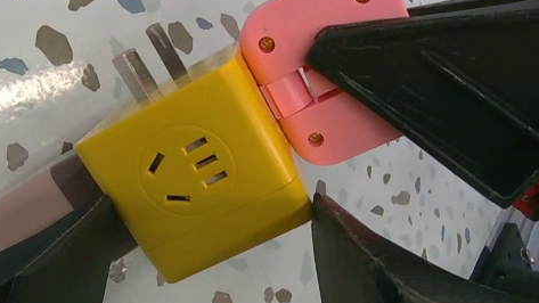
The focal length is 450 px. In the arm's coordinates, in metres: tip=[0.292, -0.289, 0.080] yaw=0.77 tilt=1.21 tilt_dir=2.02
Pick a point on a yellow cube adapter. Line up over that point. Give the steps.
Yellow cube adapter: at (195, 165)
Going straight down, the gripper lands at: (211, 205)
Gap right in the image ≈ -0.011 m
Gap up in the image ≈ 0.011 m
Image right, in the arm's axes = (cos(yaw), sin(yaw)) = (cos(0.77), sin(0.77)) = (0.718, 0.696)
Image up, in the arm's axes = (-sin(yaw), cos(yaw)) = (-0.696, 0.718)
Move = gap right * image right + gap up * image up = -0.011 * (0.718, 0.696) + 0.011 * (-0.696, 0.718) = (-0.016, 0.000) m
New position = tip + move = (0.292, -0.289) + (-0.016, 0.000) = (0.276, -0.289) m
Distance to move = sqrt((-0.016)^2 + 0.000^2) = 0.016 m
Lined up already (within 0.02 m)? 0.016 < 0.02, so yes
